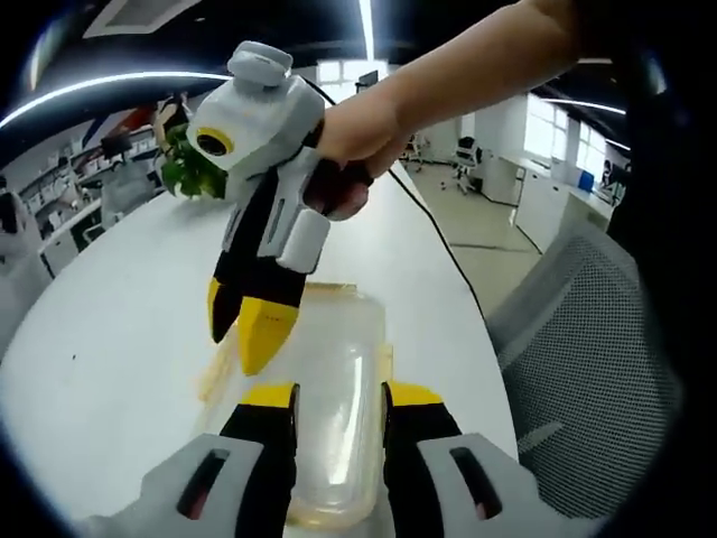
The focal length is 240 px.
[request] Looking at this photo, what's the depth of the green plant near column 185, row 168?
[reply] 44.8 centimeters
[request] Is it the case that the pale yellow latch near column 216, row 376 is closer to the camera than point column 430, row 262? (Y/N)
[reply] Y
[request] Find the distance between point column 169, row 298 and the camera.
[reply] 28.9 centimeters
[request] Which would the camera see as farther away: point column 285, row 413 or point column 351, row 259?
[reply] Point column 351, row 259
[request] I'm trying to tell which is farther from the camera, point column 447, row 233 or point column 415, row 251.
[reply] Point column 447, row 233
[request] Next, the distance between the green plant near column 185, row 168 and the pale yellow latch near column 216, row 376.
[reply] 52.5 centimeters
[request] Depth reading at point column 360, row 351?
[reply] 23.3 centimeters
